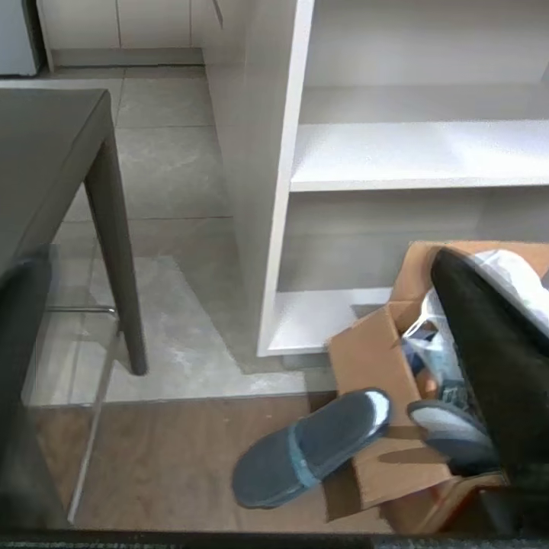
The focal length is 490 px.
Prompt: Find the depth of the slipper. Answer in a sentence.
Response: The slipper is at a depth of 68.8 cm.

Prompt: Determine the physical width of the slipper. Answer in a sentence.
Response: To grasp the slipper, the gripper must open about 8.9 cm.

